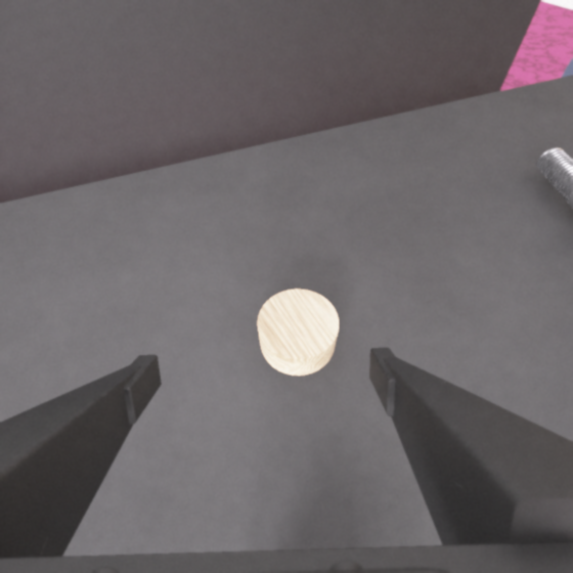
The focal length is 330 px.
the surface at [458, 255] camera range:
23.4 cm
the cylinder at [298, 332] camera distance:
17.4 cm
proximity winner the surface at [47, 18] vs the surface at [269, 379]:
The surface at [269, 379]
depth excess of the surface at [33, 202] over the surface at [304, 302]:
9.3 cm
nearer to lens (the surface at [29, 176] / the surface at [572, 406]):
The surface at [572, 406]
